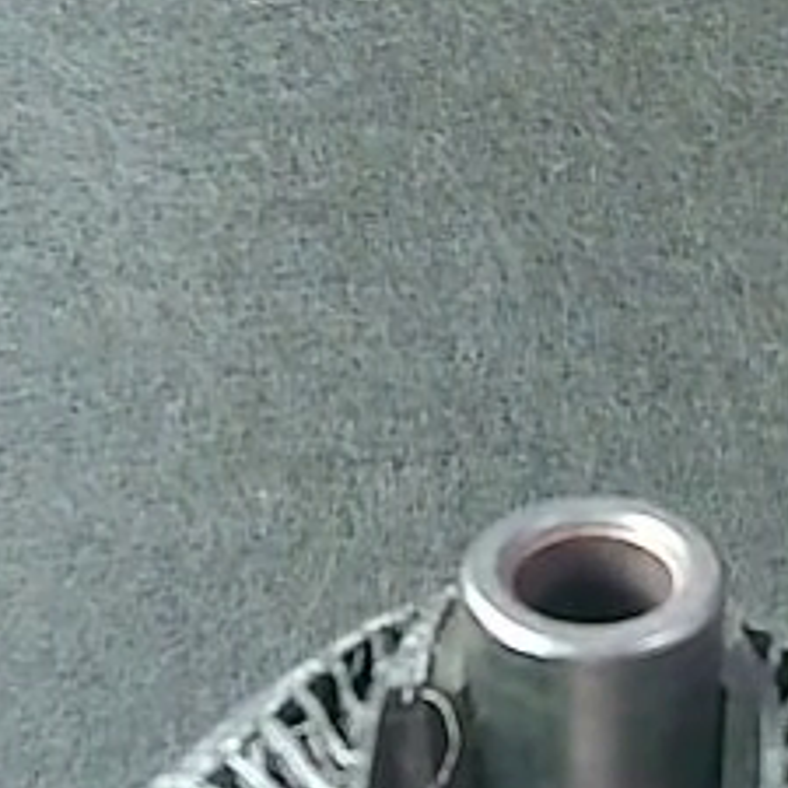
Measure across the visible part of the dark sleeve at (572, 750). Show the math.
Physical size ≈ 2.0 cm
Edges: (460, 745), (722, 759)
Apparent size = √((722 - 460)² + (759 - 745)²) = 262 px
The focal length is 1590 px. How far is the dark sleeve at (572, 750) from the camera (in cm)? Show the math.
Distance from the camera = focal length × physical size / apparent size = 1590 × 2.0 / 262 = 12.1 cm
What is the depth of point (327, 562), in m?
0.207
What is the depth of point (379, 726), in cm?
11.1
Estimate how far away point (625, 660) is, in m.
0.111
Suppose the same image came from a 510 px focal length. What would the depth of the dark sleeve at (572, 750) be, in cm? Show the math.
Distance from the camera = focal length × physical size / apparent size = 510 × 2.0 / 262 = 3.9 cm
